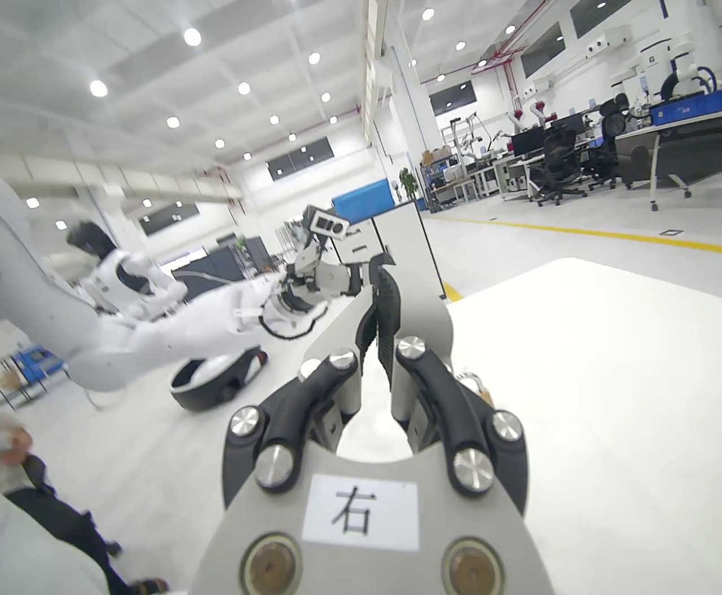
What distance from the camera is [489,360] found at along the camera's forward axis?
1.307 ft

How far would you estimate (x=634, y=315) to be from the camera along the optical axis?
349mm

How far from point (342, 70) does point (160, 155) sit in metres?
3.90

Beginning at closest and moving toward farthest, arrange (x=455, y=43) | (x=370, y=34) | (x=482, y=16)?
(x=370, y=34) → (x=482, y=16) → (x=455, y=43)

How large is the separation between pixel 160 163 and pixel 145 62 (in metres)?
2.57

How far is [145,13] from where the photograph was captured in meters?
2.46

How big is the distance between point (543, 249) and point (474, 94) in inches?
237.56

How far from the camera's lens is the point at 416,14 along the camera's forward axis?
430.1 centimetres

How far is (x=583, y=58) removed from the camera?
5.06m

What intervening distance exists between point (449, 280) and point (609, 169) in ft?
9.88

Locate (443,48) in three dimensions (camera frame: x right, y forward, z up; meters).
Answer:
(1.726, 5.551, 5.073)

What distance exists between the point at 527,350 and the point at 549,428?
0.14 metres

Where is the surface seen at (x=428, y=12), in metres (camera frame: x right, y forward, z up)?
(1.123, 4.346, 4.677)

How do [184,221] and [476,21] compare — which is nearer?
[476,21]

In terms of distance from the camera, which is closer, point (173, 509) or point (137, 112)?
point (173, 509)

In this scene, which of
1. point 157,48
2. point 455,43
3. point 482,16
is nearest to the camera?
point 157,48

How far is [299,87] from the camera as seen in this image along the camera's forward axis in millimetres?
4896

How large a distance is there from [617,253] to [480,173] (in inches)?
184.31

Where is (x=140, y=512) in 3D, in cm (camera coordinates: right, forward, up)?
(-109.4, 116.2, -112.5)

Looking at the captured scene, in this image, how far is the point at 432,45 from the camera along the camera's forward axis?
5.30m

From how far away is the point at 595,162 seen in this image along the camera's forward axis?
3.60m

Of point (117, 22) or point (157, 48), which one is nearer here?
point (117, 22)

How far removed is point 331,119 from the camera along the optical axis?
21.189ft
